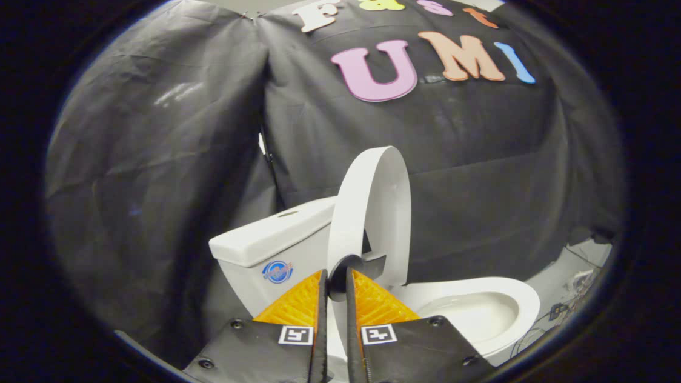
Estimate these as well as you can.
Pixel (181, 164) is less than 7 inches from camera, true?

No.

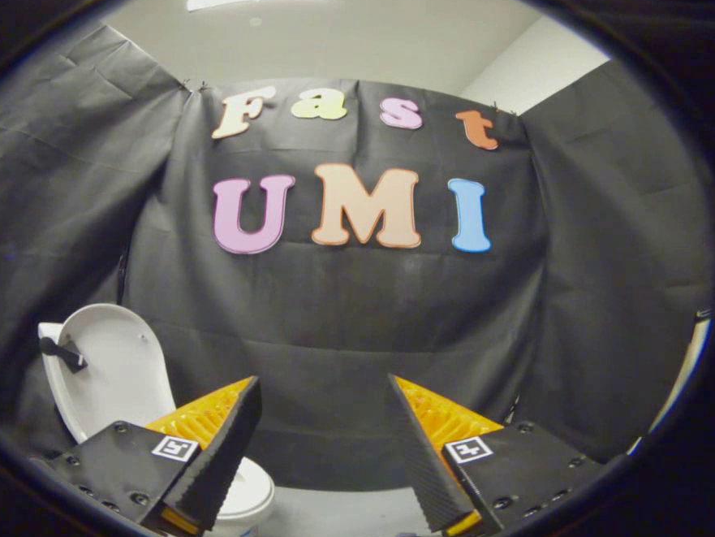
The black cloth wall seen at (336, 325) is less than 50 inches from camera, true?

Yes.

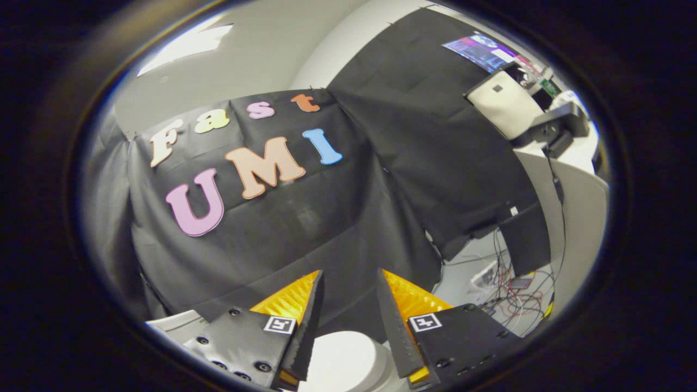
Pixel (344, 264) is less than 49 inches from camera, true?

Yes.

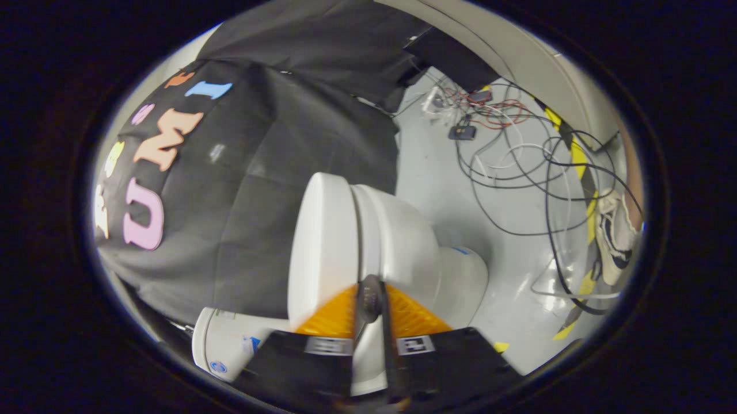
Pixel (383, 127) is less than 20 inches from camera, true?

No.

